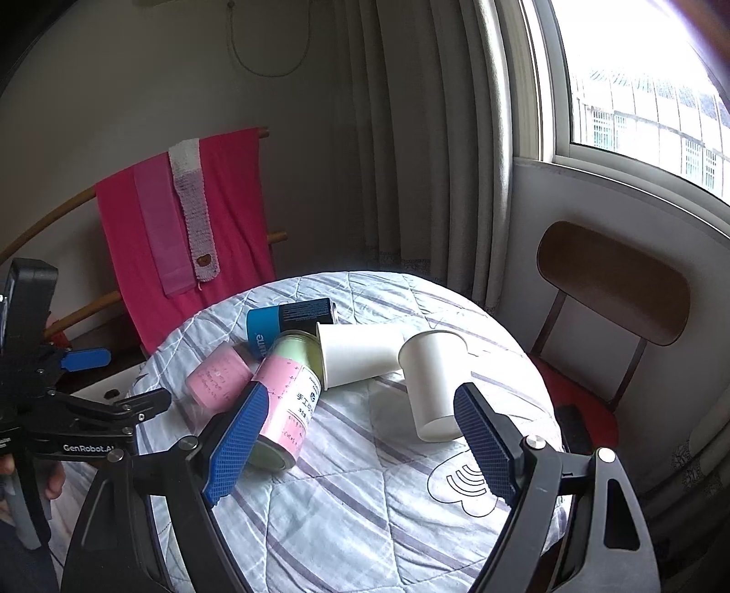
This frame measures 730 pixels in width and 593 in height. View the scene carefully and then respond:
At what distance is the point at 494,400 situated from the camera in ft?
0.850

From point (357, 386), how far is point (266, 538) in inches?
7.29

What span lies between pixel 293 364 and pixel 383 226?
106.0cm

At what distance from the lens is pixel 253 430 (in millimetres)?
99

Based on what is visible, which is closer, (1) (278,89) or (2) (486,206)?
(2) (486,206)

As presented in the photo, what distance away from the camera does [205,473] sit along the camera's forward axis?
0.210 feet

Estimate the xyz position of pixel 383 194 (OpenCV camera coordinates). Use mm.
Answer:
(99, -506, 1123)

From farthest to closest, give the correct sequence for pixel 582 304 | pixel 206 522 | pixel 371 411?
pixel 582 304 > pixel 371 411 > pixel 206 522

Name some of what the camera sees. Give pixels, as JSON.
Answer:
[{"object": "wooden chair", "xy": [616, 283]}]

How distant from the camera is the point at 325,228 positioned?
1490 millimetres

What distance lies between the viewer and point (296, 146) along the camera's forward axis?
1.230 metres

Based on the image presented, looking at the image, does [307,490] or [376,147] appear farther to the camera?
[376,147]

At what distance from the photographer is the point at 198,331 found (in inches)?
16.38

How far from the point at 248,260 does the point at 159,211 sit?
436mm

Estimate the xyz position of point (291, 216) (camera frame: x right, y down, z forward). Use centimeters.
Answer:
(-35.3, -50.1, 137.6)

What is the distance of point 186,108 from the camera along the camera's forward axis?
34.57 inches

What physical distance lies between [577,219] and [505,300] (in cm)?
38.3

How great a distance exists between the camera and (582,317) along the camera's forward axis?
1.927 ft
